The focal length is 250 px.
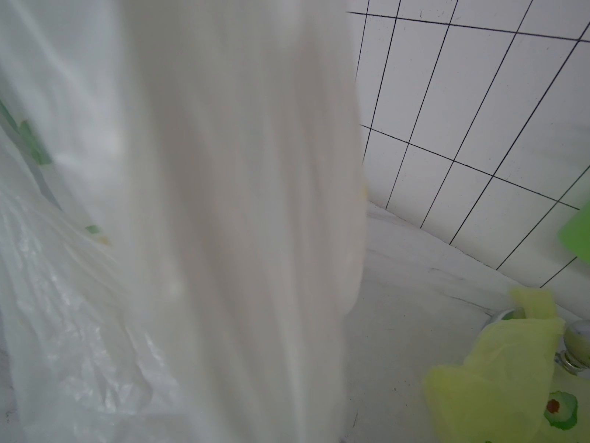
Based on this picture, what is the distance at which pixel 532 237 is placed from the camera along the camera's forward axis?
0.36 m

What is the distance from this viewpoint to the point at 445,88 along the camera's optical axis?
363 mm

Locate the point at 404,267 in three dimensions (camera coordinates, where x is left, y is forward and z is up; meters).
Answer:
(-0.182, 0.412, -0.071)

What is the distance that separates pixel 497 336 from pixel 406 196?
0.28m

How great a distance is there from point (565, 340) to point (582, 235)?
4.21 inches

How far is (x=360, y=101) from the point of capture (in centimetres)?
46.6

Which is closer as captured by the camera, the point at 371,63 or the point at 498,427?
the point at 498,427

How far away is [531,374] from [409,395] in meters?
0.12

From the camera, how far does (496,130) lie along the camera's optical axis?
0.34 metres

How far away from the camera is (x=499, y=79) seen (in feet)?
1.04

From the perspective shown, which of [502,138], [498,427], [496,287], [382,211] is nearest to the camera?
[498,427]

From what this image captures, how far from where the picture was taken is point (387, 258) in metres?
0.42

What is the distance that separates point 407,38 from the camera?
1.215 ft

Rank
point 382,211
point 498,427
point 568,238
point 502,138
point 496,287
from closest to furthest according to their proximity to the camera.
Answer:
1. point 498,427
2. point 568,238
3. point 502,138
4. point 496,287
5. point 382,211

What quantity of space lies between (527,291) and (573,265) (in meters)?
0.07

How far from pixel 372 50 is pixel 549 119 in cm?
26.0

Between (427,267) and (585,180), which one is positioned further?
(427,267)

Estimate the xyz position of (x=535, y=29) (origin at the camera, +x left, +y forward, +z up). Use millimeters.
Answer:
(-272, 279, 203)

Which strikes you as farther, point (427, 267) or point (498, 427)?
point (427, 267)

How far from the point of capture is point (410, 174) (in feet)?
1.50

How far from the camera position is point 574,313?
0.36 meters

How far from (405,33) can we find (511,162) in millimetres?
231

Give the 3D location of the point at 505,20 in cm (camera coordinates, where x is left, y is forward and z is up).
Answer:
(-25.0, 29.3, 22.3)
